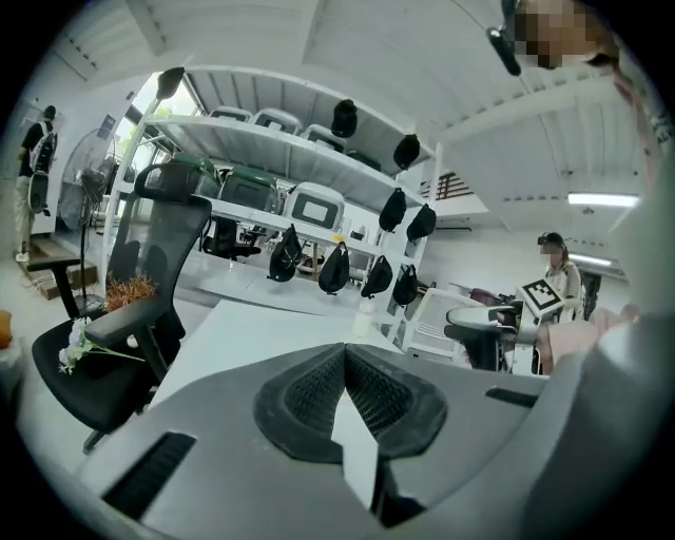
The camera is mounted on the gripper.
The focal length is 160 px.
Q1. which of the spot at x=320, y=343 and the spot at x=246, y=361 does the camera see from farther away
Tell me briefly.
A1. The spot at x=320, y=343, it's more distant.

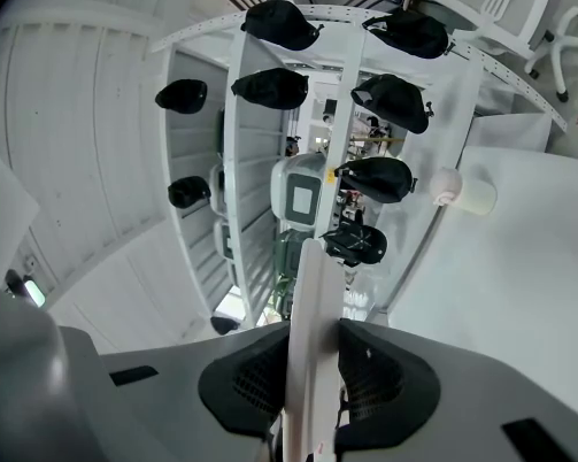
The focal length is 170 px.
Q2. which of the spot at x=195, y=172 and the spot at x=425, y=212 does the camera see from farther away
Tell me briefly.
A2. The spot at x=195, y=172, it's more distant.

